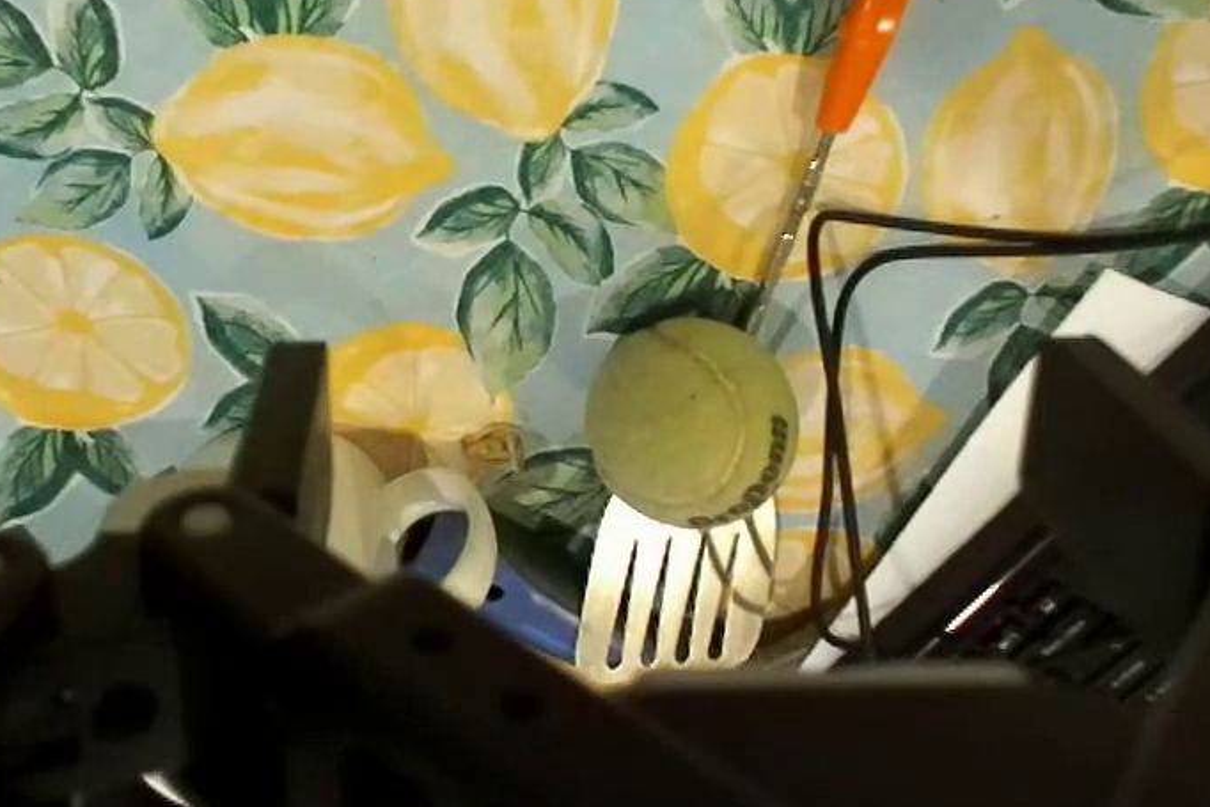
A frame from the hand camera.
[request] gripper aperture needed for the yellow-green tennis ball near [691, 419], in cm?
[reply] I'd say 6.3 centimeters.
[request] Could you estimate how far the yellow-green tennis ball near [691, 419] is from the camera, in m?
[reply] That's 0.384 meters.
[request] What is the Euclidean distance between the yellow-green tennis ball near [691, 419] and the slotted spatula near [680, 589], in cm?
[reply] About 10.0 centimeters apart.
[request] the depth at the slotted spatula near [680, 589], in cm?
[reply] About 45.5 centimeters.
